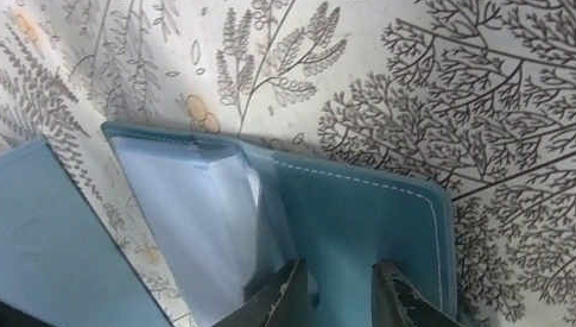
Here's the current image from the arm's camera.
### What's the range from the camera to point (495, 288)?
13.4 cm

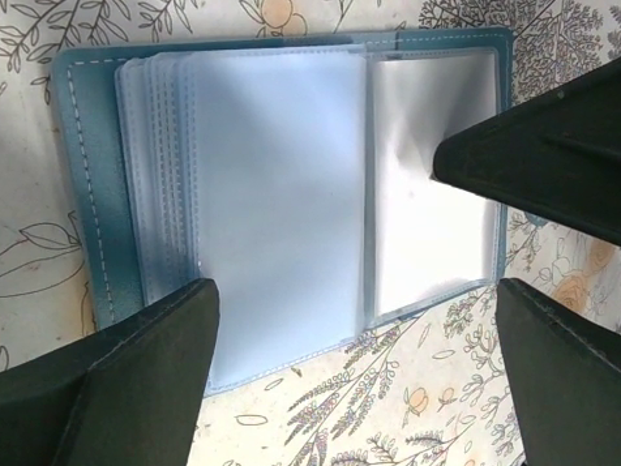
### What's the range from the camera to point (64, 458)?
7.7 cm

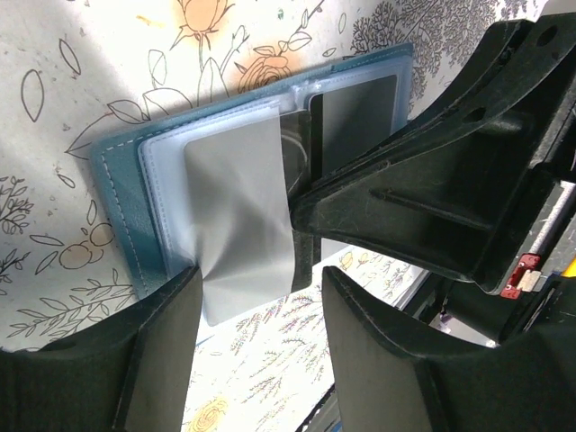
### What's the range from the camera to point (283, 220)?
16.6 cm

